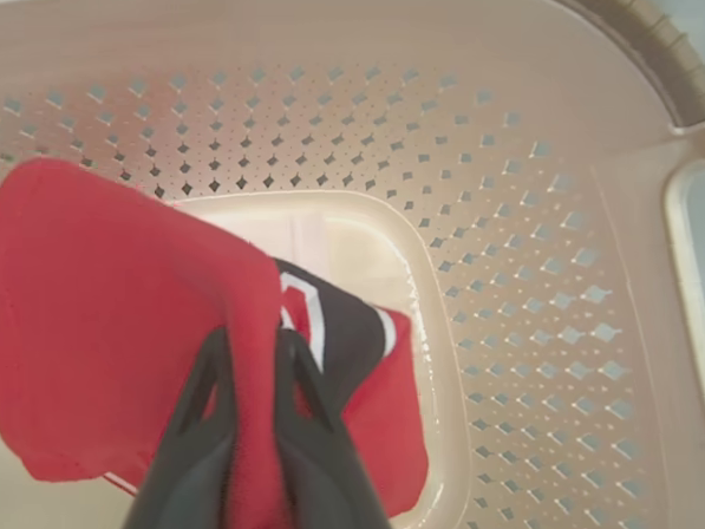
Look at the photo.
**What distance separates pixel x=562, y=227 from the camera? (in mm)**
174 mm.

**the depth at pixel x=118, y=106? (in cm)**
16 cm.

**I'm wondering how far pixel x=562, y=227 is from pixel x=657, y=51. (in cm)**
6 cm.

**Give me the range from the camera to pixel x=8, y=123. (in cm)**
15 cm.

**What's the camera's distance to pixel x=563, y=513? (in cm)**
19 cm.

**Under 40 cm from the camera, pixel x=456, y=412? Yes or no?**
Yes.

